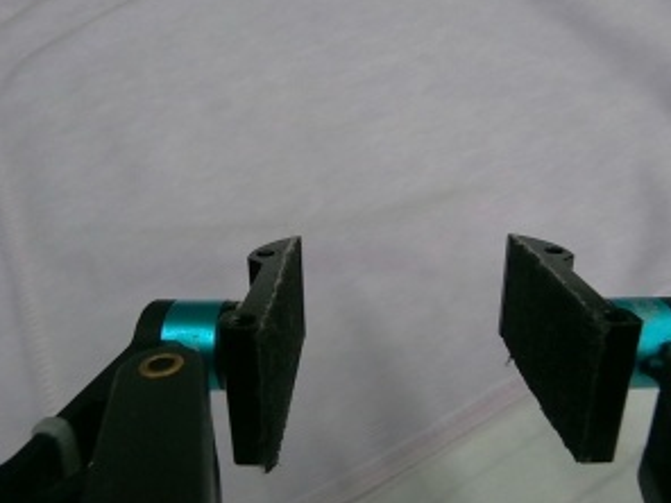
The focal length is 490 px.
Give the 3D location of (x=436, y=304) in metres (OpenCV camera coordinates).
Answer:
(0.036, 0.019, 0.174)

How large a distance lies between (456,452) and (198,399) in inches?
4.40

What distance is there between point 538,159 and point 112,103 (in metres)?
0.203

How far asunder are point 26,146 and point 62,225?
56mm

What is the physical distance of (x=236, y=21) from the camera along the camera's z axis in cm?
27.5

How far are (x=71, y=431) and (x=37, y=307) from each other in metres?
0.141

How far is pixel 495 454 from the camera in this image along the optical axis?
14.9 centimetres

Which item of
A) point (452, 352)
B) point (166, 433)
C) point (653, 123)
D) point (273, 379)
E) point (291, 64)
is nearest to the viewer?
point (166, 433)

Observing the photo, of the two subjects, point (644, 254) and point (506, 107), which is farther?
point (506, 107)

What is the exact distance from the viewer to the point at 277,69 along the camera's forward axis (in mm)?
250

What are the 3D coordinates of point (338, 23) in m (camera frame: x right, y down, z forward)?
(0.002, -0.124, 0.269)

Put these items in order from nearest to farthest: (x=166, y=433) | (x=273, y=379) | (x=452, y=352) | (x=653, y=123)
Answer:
(x=166, y=433)
(x=273, y=379)
(x=452, y=352)
(x=653, y=123)

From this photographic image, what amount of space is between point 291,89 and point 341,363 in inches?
5.54

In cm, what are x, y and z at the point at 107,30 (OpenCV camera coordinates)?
(-12.6, -12.3, 27.9)

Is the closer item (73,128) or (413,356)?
(413,356)

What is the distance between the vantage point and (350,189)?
0.674 feet

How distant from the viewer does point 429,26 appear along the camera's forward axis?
26.4 centimetres

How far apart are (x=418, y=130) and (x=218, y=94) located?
0.326 feet

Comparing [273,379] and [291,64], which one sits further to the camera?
[291,64]

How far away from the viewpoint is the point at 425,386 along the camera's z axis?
16.0 centimetres

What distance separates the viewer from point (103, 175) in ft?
0.719

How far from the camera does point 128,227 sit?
20.3 cm

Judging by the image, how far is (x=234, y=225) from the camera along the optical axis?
200 mm
